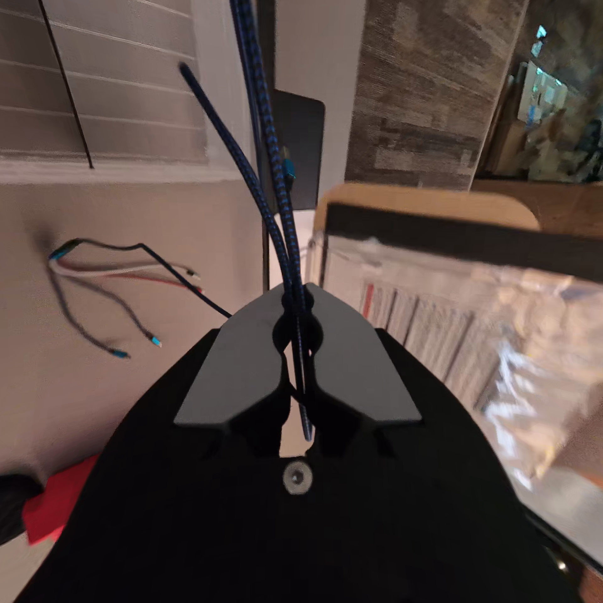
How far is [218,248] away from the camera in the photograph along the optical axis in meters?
0.41

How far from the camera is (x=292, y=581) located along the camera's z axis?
0.126 ft

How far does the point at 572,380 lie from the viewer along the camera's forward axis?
23.8cm

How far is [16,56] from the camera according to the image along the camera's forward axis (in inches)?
8.89

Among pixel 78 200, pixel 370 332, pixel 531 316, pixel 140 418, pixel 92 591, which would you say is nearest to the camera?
pixel 92 591

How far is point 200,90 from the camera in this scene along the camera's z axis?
0.15m

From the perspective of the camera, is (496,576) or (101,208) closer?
(496,576)

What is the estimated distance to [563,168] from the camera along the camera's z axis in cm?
356.8

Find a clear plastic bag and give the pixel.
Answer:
(473,326)

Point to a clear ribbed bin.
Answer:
(433, 320)

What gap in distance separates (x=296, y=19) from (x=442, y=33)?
1710 millimetres

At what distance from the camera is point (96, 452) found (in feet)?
1.39

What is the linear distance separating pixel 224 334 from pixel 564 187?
104.19 inches

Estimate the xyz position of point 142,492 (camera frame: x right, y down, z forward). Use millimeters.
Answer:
(-32, 39, 51)

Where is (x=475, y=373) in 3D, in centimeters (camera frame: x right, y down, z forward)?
(19.8, 8.2, 28.8)

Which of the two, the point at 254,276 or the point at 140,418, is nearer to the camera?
the point at 140,418

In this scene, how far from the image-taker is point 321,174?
459 mm

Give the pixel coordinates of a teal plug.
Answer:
(289, 169)

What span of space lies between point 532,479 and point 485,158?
2.69 metres

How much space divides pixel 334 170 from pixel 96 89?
34.5cm
